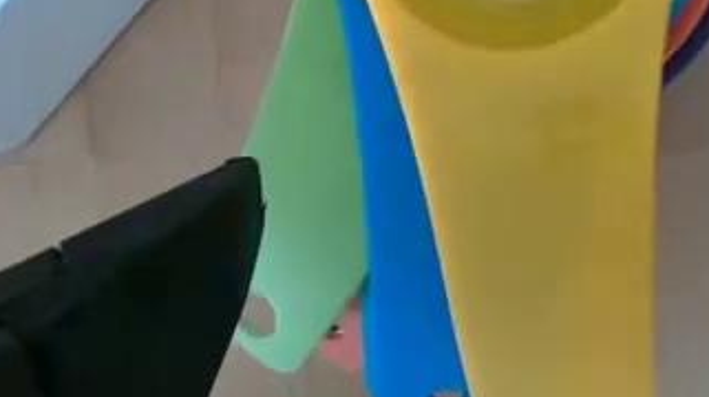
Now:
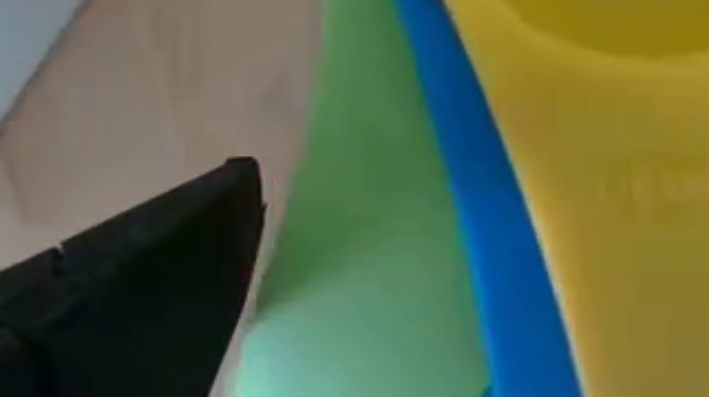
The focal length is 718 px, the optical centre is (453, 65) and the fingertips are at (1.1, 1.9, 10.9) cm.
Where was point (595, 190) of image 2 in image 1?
[449, 142]
